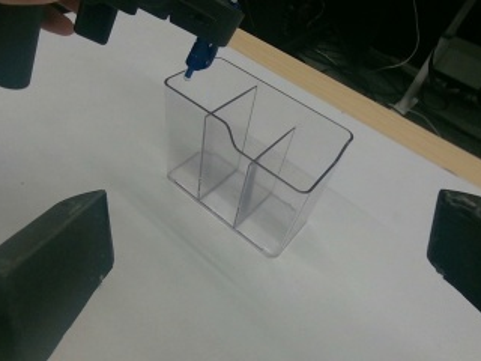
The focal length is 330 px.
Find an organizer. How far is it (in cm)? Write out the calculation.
Position in the image: (268, 128)
Endpoints: (204, 205), (271, 88)
Span in the image = sqrt((271 - 204)^2 + (205 - 88)^2) = 135 px
Physical span ≈ 11.1 cm
Depth = focal length * physical span / span in the image = 330 * 11.1 / 135 = 27.1 cm
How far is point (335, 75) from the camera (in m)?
1.74
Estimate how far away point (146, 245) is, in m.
0.26
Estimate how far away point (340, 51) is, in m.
1.93
